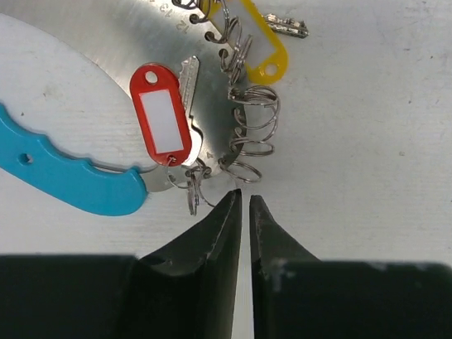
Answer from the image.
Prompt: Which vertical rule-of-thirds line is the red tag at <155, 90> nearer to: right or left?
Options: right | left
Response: left

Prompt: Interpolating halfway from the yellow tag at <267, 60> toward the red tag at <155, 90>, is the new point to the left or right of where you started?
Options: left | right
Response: left

